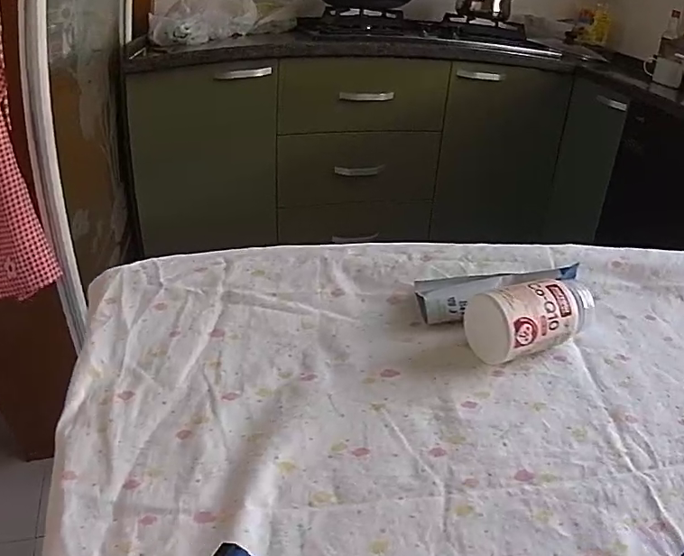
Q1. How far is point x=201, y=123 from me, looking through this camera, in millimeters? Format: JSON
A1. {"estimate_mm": 1424}

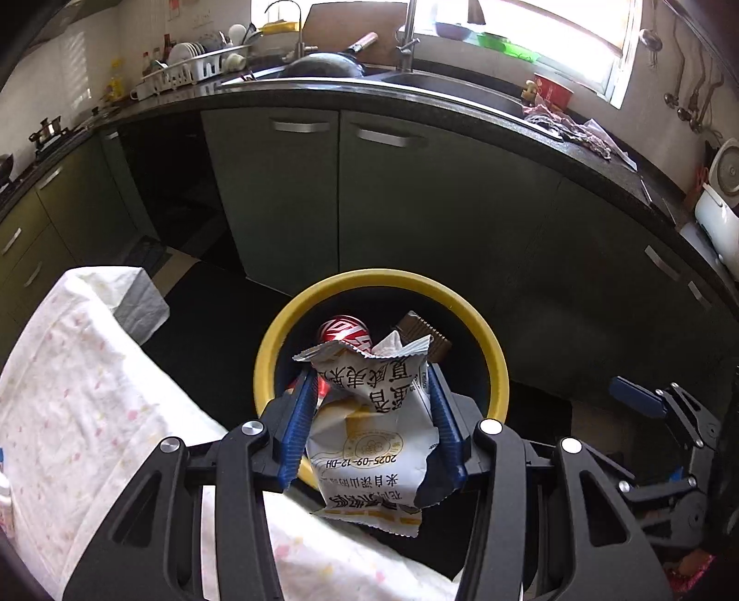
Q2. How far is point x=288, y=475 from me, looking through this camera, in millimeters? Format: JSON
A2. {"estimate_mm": 69}

